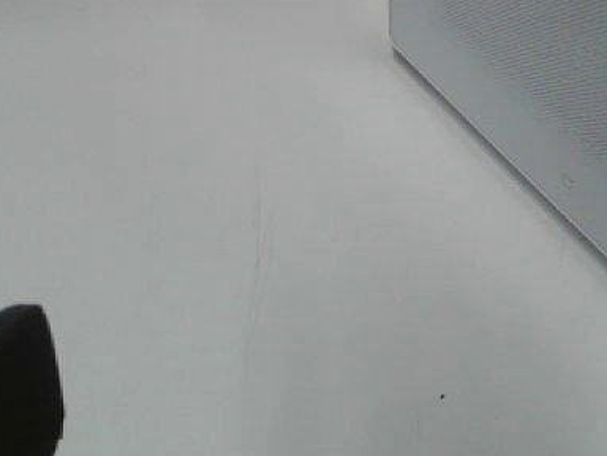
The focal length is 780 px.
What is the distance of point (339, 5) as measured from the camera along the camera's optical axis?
22.45 inches

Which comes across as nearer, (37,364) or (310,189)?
(37,364)

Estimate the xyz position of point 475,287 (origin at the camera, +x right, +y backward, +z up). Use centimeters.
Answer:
(9.2, -41.6, -3.2)

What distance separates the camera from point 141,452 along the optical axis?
38.1 centimetres

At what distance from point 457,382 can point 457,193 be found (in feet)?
0.39

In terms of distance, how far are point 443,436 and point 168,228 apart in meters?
0.19

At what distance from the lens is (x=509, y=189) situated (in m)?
0.45

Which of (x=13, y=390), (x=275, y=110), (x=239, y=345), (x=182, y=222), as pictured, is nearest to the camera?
(x=13, y=390)

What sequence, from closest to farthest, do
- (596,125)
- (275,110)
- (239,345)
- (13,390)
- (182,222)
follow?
(13,390) < (596,125) < (239,345) < (182,222) < (275,110)

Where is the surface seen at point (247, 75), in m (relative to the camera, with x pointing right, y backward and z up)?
(-0.039, -0.532, 0.104)

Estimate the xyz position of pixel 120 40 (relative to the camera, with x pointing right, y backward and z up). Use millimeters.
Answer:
(-131, -564, 135)

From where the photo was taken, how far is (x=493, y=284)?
41.6 centimetres

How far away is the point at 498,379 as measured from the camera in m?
0.38

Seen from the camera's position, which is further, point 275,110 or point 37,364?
point 275,110

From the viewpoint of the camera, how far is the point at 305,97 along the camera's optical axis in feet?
1.69

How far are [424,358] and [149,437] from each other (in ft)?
0.45

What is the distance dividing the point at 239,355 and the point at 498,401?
13.0 cm

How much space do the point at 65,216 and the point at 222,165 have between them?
9.4 centimetres

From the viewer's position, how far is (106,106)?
523mm

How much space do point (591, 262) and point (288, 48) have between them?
25.6cm

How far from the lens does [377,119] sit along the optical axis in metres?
0.50

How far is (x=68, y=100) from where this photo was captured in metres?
0.53

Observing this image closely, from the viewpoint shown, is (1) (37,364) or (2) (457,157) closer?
(1) (37,364)
